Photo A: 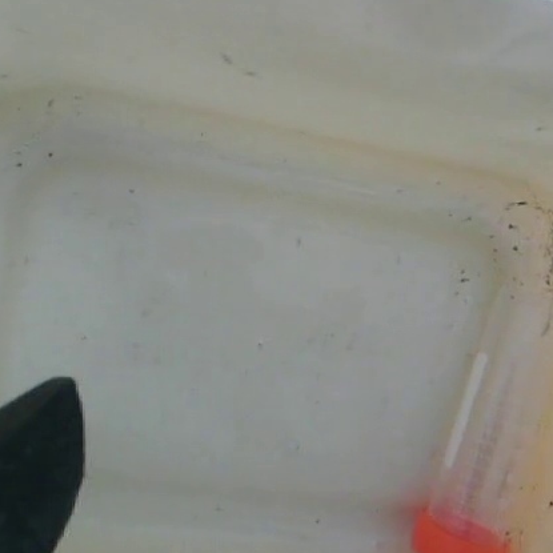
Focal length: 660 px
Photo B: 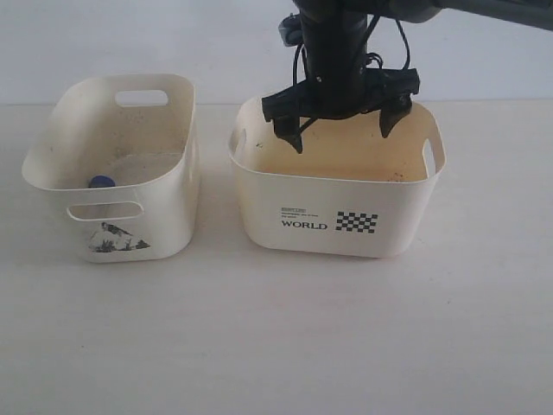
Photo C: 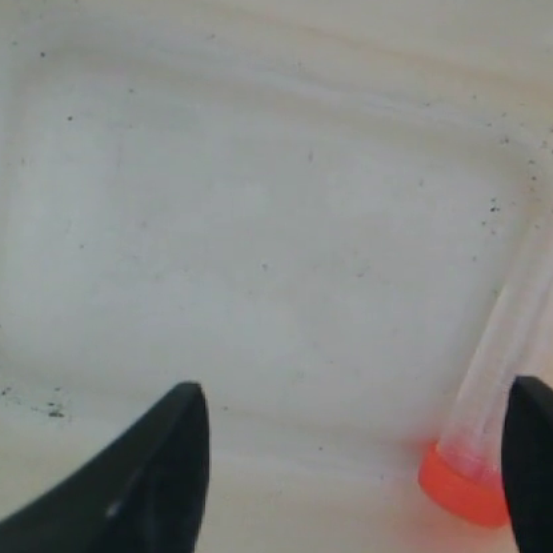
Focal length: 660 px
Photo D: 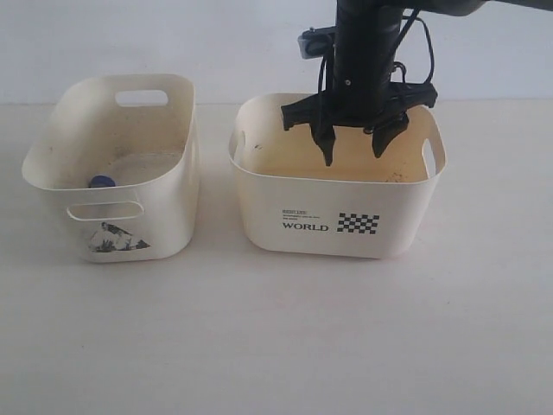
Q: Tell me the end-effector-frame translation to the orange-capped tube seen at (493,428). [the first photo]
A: Right by 5.4 cm / down by 8.1 cm / forward by 11.3 cm
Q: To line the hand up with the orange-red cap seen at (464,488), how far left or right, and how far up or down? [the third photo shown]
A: Right by 3.9 cm / down by 8.8 cm
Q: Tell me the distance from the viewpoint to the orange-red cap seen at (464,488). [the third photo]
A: Around 23.3 cm
